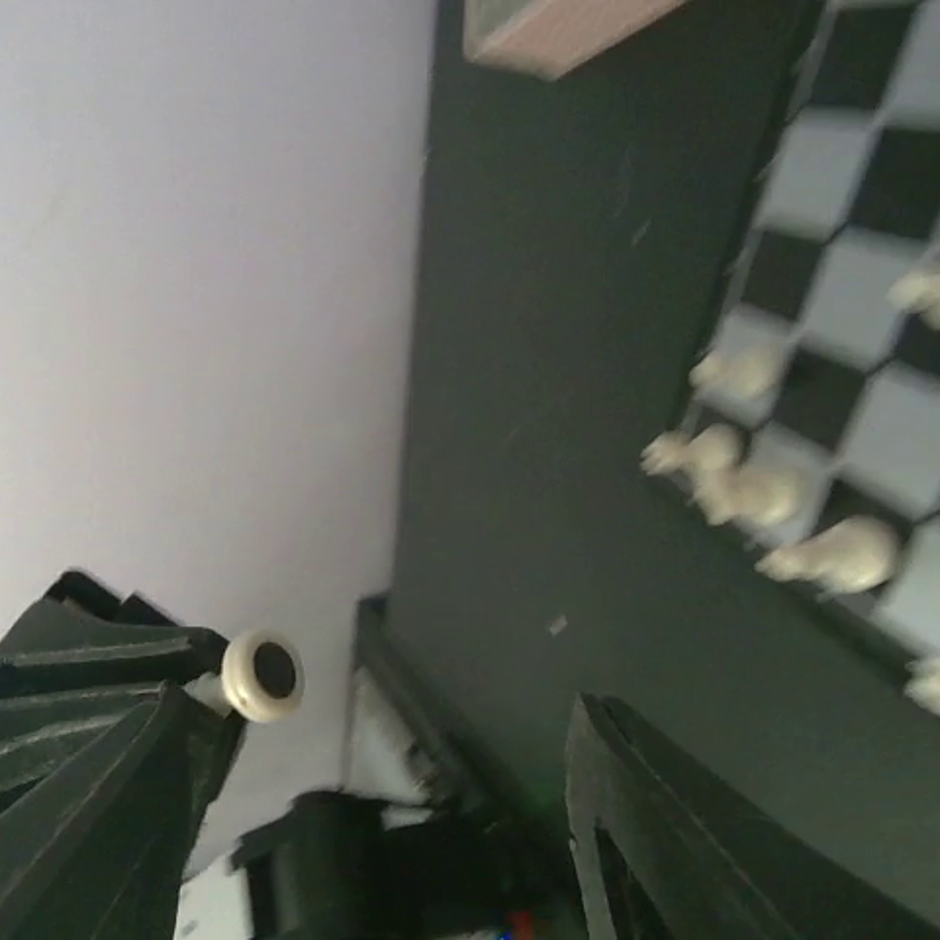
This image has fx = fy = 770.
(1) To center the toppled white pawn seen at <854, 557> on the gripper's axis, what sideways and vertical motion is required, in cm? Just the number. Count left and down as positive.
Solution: -13.5, 4.3
